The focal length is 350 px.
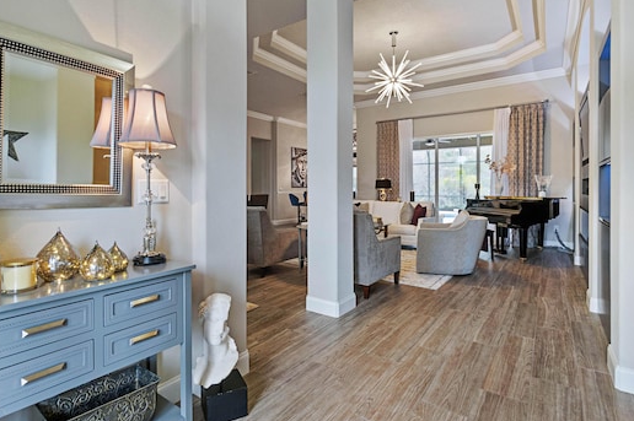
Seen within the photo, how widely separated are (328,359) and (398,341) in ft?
2.01

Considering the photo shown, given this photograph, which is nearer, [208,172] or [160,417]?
[160,417]

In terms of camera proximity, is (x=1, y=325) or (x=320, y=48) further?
(x=320, y=48)

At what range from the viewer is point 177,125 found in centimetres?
190

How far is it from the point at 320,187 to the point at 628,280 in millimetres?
2214

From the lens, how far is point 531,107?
6.70 meters

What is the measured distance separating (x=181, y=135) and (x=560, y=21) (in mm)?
5222

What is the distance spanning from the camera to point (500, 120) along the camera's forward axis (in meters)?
7.02

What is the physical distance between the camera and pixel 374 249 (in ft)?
12.2

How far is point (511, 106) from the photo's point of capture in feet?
22.7

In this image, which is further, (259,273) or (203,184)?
(259,273)

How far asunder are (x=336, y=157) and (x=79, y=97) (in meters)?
2.07

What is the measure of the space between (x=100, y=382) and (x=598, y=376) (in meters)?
2.83

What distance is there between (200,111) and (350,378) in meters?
1.84

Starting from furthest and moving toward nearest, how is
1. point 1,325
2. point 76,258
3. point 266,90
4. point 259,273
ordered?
point 266,90, point 259,273, point 76,258, point 1,325

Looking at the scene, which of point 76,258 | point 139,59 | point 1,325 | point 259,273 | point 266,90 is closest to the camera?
point 1,325

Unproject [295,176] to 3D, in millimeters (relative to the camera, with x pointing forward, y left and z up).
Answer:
(10633, 675, 1070)

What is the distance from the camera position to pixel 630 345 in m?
2.10

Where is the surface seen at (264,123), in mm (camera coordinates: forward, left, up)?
(9597, 1470, 2445)

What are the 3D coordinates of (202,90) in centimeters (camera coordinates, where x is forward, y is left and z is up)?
(190, 64, 67)

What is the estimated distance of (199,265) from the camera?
1963 millimetres

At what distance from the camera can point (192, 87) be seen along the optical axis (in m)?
1.94

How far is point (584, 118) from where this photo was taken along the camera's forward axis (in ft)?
14.6
